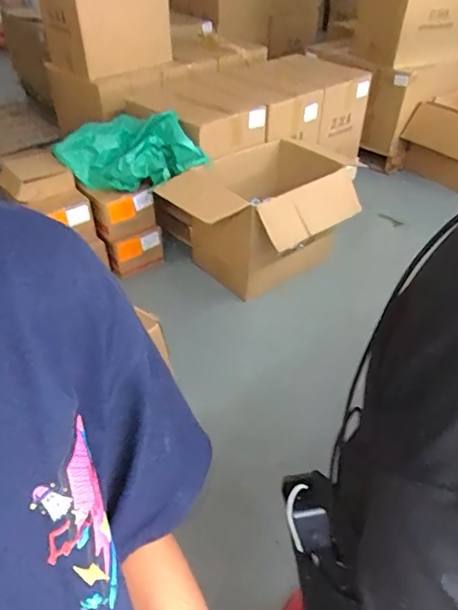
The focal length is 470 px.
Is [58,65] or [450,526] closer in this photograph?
[450,526]

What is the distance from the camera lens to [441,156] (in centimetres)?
202.7

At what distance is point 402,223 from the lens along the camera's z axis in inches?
81.13

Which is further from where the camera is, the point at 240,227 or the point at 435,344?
the point at 240,227

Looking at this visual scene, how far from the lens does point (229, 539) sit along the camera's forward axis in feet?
3.604

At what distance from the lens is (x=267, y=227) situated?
4.912 ft

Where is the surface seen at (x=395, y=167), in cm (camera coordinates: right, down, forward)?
(78.5, -65.0, 223.4)

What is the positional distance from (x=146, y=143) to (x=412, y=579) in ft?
5.231

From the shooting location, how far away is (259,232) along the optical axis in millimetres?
1585

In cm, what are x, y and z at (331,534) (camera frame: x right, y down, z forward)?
(12.3, 27.5, 56.9)

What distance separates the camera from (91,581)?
0.249 m

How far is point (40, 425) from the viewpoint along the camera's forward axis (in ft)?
0.740

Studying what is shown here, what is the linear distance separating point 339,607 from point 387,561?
271mm

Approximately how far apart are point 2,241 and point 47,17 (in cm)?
233.2

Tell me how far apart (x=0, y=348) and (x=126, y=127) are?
1.619 metres

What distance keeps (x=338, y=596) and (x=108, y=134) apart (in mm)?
1562

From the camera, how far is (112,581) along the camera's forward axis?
261 millimetres

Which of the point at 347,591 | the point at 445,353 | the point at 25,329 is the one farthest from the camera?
the point at 347,591

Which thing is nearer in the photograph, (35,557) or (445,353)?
(35,557)

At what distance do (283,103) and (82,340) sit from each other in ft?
5.704

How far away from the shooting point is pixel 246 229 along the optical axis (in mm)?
1633

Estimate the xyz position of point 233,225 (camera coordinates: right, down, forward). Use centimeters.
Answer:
(1.6, -27.9, 166.1)

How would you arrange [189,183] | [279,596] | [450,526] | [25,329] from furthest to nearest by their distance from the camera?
[189,183] → [279,596] → [450,526] → [25,329]
